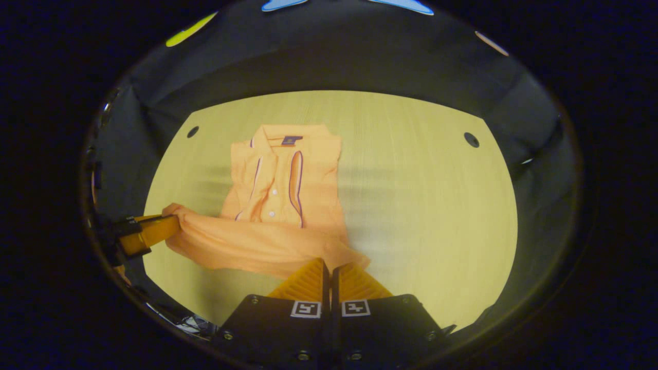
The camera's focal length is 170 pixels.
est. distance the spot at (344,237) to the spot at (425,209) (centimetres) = 16.0
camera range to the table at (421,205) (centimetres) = 26.8
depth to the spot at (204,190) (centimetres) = 29.5
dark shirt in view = NO
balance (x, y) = no balance in this image
